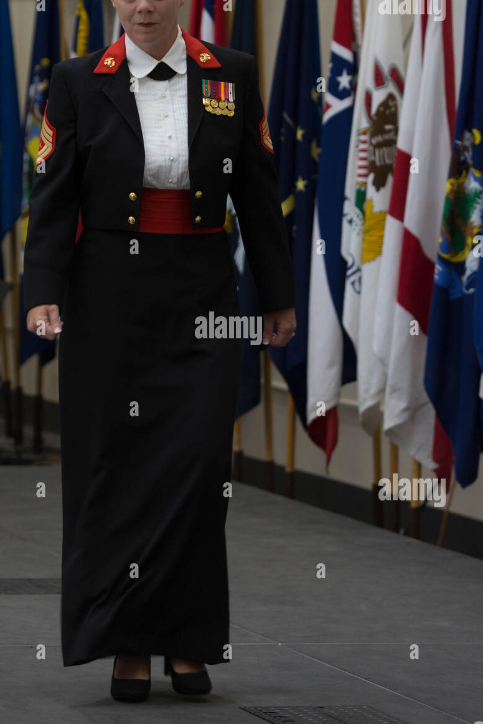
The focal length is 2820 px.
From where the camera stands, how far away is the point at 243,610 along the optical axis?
8106 mm

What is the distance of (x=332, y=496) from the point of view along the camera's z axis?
12.1m

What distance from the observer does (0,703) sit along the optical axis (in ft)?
19.7

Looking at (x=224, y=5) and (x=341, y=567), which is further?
(x=224, y=5)

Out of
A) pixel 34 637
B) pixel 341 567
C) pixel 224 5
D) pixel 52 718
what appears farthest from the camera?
pixel 224 5

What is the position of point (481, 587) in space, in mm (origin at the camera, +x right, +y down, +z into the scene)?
(758, 712, 8909)

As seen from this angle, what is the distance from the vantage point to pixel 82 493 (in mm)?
6151

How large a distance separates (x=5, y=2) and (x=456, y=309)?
5.79 meters

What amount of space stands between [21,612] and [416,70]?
2.96 meters

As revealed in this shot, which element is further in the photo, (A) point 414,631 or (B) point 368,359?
(B) point 368,359

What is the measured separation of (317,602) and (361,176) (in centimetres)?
253

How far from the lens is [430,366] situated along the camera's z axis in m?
9.63

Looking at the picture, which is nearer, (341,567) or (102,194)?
(102,194)

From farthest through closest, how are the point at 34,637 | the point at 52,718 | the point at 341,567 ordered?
the point at 341,567 → the point at 34,637 → the point at 52,718

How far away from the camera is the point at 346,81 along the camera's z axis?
1082cm

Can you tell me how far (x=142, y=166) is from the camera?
594cm

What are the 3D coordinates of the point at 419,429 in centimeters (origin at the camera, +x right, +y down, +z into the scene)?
(64, 24, 1007)

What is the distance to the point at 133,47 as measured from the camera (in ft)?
20.0

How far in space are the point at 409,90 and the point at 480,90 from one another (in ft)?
2.16

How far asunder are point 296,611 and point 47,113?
252 centimetres

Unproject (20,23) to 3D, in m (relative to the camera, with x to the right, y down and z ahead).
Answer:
(-1.34, -2.04, 17.02)

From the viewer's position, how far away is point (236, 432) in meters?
12.7

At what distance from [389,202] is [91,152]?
4.33 meters
